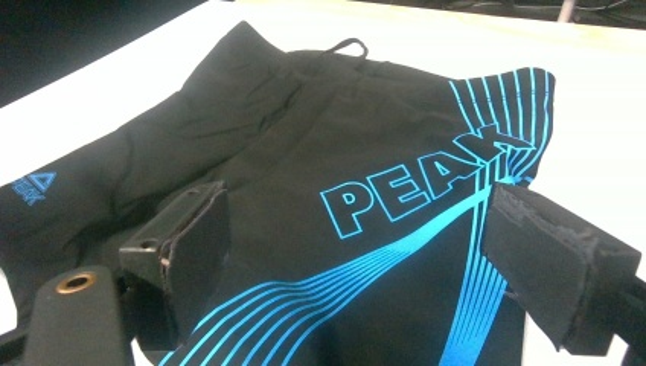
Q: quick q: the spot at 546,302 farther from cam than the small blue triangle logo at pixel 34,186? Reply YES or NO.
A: NO
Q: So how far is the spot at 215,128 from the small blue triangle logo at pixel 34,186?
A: About 157 mm apart.
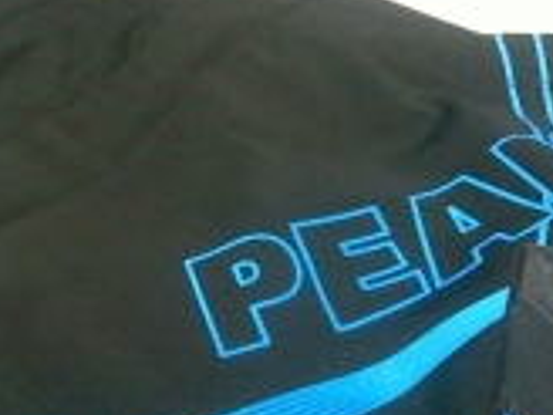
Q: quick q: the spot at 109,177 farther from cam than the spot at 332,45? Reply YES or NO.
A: NO
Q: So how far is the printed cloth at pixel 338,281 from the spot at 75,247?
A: About 86 mm apart.
